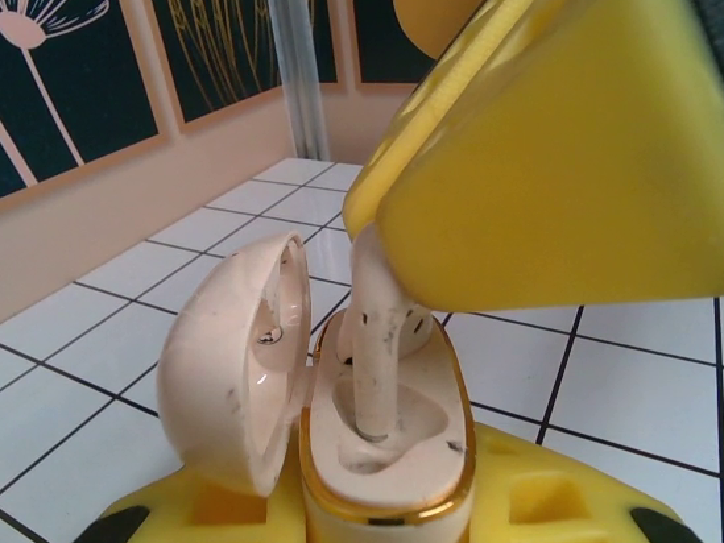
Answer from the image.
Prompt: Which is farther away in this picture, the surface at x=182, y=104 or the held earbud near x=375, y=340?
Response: the surface at x=182, y=104

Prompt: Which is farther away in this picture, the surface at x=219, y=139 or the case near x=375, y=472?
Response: the surface at x=219, y=139

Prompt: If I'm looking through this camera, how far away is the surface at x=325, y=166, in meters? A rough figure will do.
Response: roughly 0.80 m

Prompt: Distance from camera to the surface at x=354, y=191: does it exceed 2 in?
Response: yes

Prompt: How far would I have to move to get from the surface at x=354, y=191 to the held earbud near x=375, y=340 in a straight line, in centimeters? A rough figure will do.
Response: roughly 3 cm

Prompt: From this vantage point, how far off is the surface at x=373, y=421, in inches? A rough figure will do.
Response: roughly 3 in

